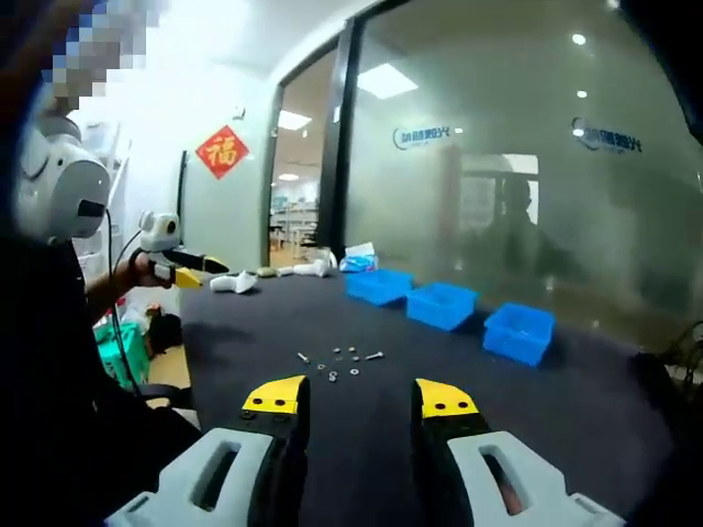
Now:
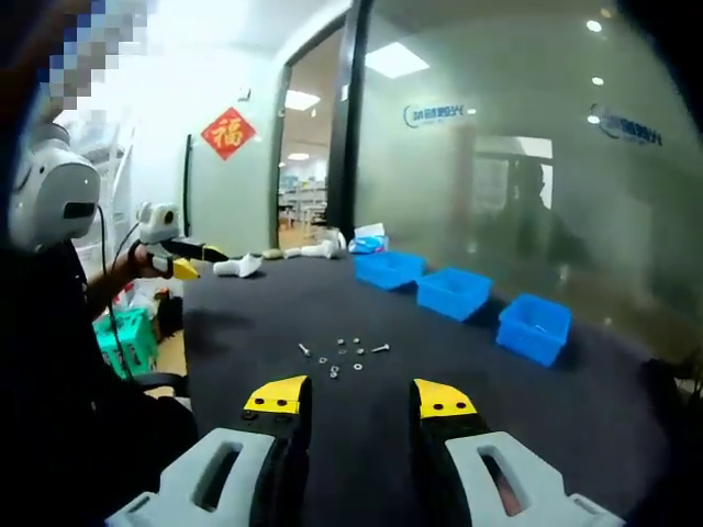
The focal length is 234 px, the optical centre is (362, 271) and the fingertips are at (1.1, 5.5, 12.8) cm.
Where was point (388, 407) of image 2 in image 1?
[385, 410]
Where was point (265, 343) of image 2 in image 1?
[263, 355]
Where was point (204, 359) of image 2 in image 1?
[206, 371]
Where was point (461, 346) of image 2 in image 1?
[450, 352]
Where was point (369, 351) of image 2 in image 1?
[363, 358]
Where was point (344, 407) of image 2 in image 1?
[343, 408]
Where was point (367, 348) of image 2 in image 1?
[362, 356]
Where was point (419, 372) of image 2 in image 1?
[411, 376]
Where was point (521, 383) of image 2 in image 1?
[508, 383]
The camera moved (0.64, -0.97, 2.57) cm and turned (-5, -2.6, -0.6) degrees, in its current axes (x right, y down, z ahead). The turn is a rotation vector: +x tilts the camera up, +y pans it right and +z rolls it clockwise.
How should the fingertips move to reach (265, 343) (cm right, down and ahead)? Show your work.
Match in image 1: (263, 355)
Lens distortion: too large to triangulate
Depth by eye ≈ 30.3 cm
Right of the camera ≈ -14.0 cm
Down from the camera ≈ 10.2 cm
From the fingertips = (right, down, depth) - fingertips = (-14.0, 10.2, 30.3) - (1.1, 5.5, 12.8) = (-15.1, 4.7, 17.5) cm
Is that point where the fingertips would close? no
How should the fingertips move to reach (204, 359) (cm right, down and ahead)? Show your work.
Match in image 1: (206, 371)
Lens distortion: noticeable, but triangulation still works here
Without the rotation = (206, 371) rotated by (5, 2.6, 0.6) degrees = (225, 344)
Shift in x = 225 - 204 = 21 px
Pixels from centre = 225 - 362 = -137 px
Depth = (focal length · move right - pixels from centre · move ahead) / shift = (234 · 0.64 - (-137) · 2.57) / 21 = (149.76 - (-352.09)) / 21 = 501.85 / 21 = 23.9 cm
Right of the camera ≈ -20.7 cm
Down from the camera ≈ 11.5 cm
From the fingertips = (right, down, depth) - fingertips = (-20.7, 11.5, 23.9) - (1.1, 5.5, 12.8) = (-21.8, 6.0, 11.1) cm
Is that point where the fingertips would close? no
